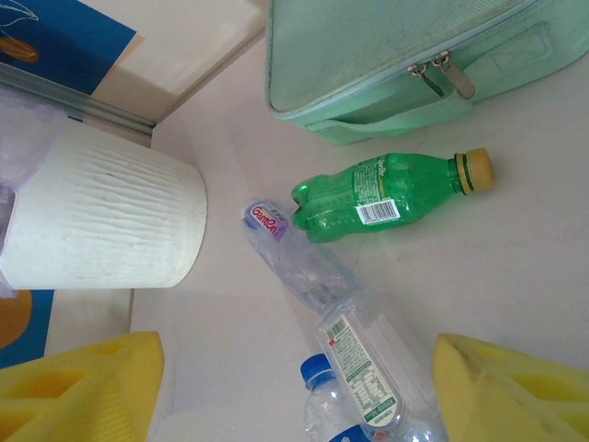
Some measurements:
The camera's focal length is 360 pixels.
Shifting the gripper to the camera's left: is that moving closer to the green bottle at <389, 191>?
no
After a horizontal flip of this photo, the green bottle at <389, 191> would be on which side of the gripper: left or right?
left
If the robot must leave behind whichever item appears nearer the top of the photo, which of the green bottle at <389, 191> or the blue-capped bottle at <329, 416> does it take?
the blue-capped bottle
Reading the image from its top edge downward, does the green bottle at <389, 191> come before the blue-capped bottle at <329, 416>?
yes
